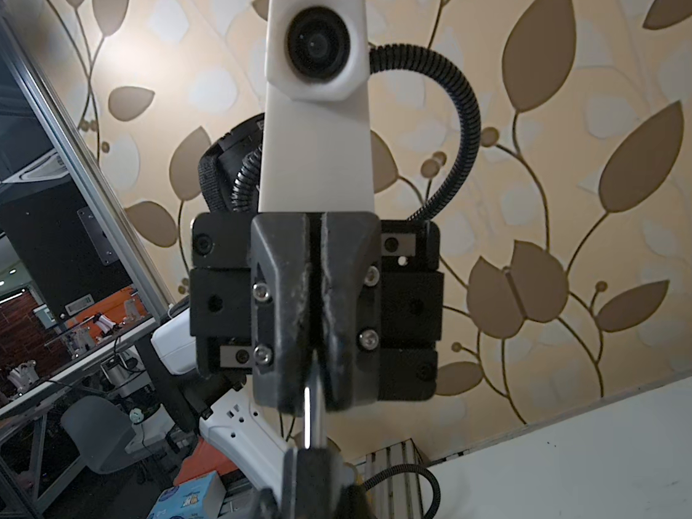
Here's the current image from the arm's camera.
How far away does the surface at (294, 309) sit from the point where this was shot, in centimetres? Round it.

about 12 cm

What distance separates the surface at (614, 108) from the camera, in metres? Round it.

about 0.62 m

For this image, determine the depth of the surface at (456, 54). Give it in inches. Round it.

about 24 in

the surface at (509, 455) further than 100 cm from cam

nope

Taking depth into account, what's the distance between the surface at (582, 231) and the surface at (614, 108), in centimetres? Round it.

about 16 cm

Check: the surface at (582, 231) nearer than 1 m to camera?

yep

